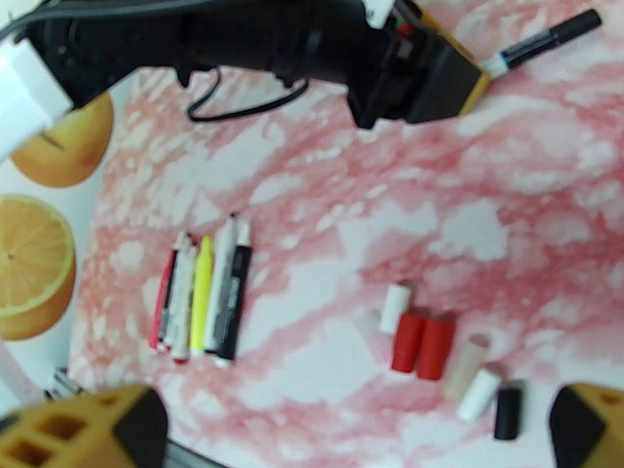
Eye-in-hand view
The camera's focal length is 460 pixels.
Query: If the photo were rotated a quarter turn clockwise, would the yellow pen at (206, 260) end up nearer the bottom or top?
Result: Top
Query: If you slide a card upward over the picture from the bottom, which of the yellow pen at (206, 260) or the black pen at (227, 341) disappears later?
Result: The yellow pen
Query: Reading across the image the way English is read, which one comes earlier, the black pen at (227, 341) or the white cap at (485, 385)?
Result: The black pen
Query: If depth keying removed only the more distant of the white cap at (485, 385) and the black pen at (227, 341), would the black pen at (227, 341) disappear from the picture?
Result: Yes
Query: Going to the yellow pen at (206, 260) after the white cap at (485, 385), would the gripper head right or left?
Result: Left
